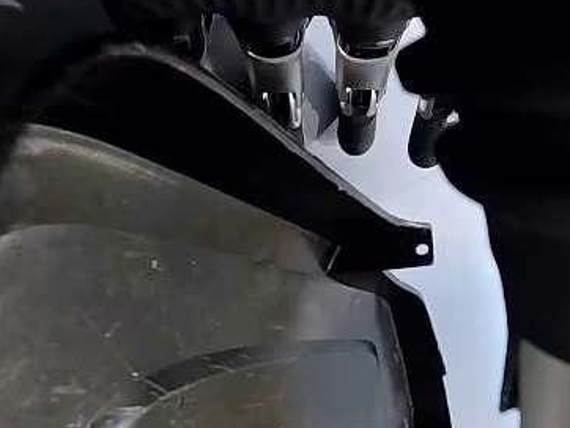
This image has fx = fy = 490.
### Work out how far pixel (x=422, y=41) is from pixel (x=180, y=216). In inches, please. Answer in JSON.
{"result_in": 3.2}

### Let me know the depth of pixel (x=422, y=41). In inches, please. Answer in JSON.
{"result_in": 2.5}

### what depth is pixel (x=298, y=40) at
In inches, please. Answer in JSON.
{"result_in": 5.6}

### Okay, pixel (x=180, y=216) versus pixel (x=8, y=211): which one's closer to the camera? Answer in JSON.
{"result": "pixel (x=8, y=211)"}

### From pixel (x=8, y=211), how far is pixel (x=70, y=0) in inches? Answer in JSON.
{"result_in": 1.9}

